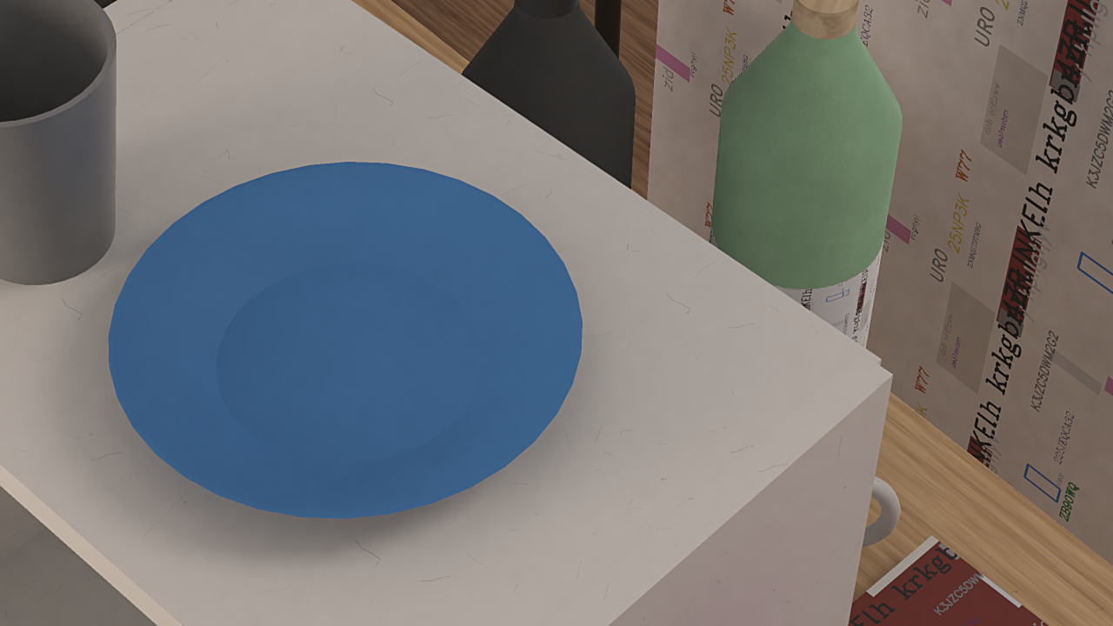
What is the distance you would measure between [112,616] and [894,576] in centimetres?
40.2

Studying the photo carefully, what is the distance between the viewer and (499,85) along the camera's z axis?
1.16 metres

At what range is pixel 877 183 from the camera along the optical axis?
1.18 m

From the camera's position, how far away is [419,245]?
101.5cm

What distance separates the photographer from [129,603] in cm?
125.0

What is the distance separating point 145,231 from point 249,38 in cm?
12.6

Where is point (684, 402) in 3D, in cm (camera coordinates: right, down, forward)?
(5.1, 3.5, 97.3)

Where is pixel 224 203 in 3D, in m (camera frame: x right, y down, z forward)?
(-0.137, -0.045, 1.012)

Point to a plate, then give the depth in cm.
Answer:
(345,340), 98.7 cm

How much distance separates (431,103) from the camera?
3.558 feet

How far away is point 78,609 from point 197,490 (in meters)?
0.34

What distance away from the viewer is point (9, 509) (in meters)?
1.25

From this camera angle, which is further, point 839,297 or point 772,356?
point 839,297

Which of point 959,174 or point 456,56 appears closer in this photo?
point 456,56

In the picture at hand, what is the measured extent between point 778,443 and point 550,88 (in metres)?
0.27

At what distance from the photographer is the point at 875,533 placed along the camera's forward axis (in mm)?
1266

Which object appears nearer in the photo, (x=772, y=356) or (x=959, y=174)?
(x=772, y=356)

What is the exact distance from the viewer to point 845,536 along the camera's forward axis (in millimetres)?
1046
